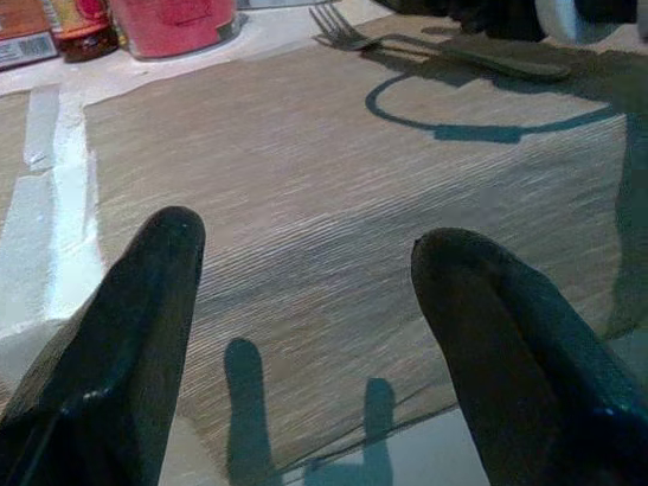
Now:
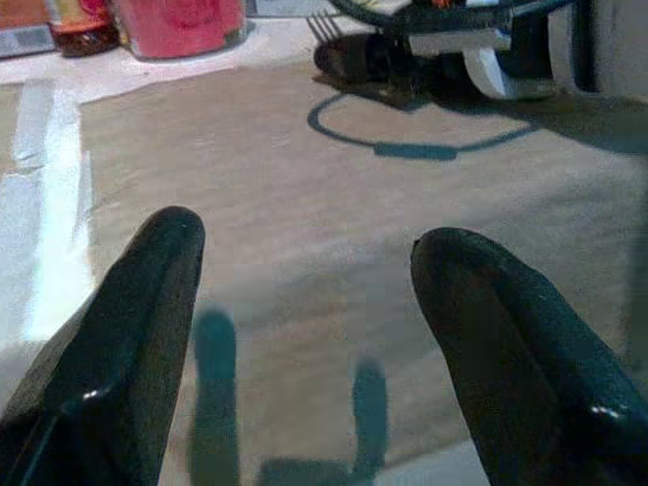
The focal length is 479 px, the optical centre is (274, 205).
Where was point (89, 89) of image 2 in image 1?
[92, 91]
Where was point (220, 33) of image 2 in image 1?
[214, 28]
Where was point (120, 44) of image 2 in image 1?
[119, 46]
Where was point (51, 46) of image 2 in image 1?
[54, 53]
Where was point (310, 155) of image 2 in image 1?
[300, 140]
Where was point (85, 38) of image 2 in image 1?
[86, 42]
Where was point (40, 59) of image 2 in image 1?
[45, 66]
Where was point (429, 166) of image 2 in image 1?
[411, 142]
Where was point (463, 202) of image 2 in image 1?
[442, 173]
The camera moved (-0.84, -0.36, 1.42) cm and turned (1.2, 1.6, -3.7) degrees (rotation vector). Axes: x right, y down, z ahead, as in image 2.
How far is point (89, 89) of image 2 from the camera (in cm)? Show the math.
Match in image 1: (92, 91)
Lens distortion: small
Without the rotation = (92, 91) rotated by (-1.2, -1.6, 3.7) degrees = (85, 88)
Shift in x = 85 - 89 = -4 px, too small to triangulate
Depth ~ 36.1 cm
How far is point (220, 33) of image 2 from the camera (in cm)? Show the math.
Match in image 1: (214, 28)
Lens distortion: small
Without the rotation = (214, 28) rotated by (-1.2, -1.6, 3.7) degrees = (212, 35)
Shift in x = 212 - 220 = -8 px, too small to triangulate
Depth ~ 40.5 cm
